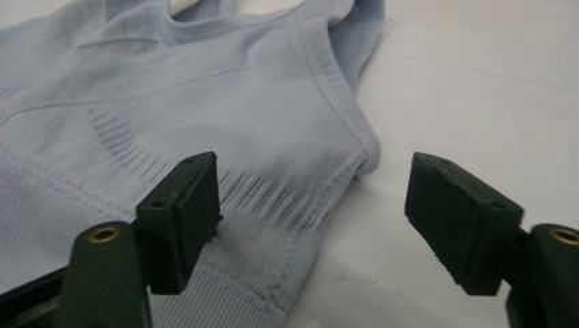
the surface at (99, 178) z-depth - 16cm
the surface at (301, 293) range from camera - 10cm
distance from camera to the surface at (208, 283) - 10cm
